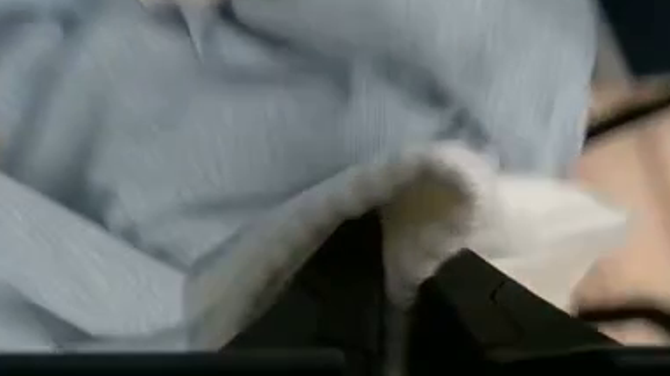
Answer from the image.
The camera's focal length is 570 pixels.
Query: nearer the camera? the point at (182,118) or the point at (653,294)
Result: the point at (182,118)
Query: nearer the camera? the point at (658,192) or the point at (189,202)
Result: the point at (189,202)
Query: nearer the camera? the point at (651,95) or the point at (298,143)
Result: the point at (298,143)
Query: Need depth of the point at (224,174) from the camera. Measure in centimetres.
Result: 19.2 cm
